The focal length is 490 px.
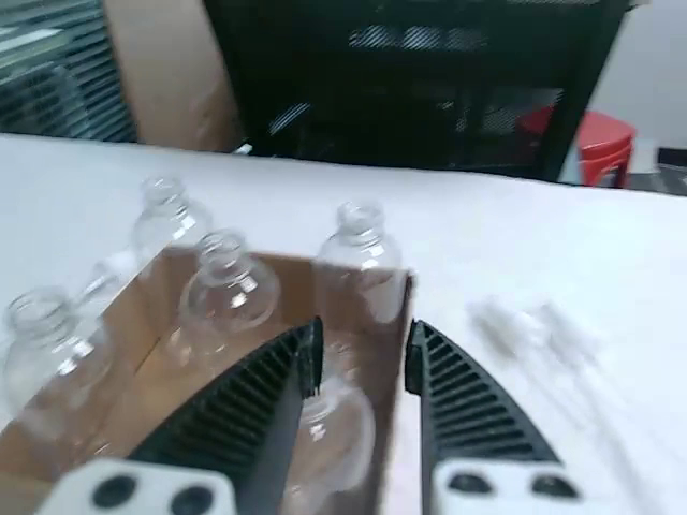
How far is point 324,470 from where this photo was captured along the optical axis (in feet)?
0.79

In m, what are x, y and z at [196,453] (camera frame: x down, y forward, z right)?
(0.034, 0.083, -0.024)

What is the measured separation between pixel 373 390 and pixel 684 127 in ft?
6.45

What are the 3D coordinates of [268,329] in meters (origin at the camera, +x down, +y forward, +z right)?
(0.049, 0.302, -0.042)

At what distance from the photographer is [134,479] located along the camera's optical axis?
0.07 metres

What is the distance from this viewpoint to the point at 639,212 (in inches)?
16.40

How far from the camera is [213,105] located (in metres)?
1.23

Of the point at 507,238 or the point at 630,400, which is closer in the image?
the point at 630,400

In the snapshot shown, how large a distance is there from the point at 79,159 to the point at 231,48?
226 millimetres

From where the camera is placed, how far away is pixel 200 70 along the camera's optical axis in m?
1.16

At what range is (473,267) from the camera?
0.36 m

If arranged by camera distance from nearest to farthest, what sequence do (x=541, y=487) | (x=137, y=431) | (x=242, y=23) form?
1. (x=541, y=487)
2. (x=137, y=431)
3. (x=242, y=23)

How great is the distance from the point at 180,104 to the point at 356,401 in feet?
3.35

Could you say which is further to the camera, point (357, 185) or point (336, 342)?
point (357, 185)

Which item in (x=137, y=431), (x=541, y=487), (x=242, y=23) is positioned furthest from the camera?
(x=242, y=23)

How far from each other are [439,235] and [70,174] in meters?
0.40

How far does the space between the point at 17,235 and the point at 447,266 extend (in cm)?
37.7

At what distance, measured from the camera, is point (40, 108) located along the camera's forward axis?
38.94 inches

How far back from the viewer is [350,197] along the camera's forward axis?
1.494 feet

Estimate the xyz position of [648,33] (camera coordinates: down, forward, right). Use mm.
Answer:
(-723, 1620, 1038)

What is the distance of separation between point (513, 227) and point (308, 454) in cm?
25.6

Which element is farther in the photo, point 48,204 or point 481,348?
point 48,204

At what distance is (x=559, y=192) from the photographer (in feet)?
1.46
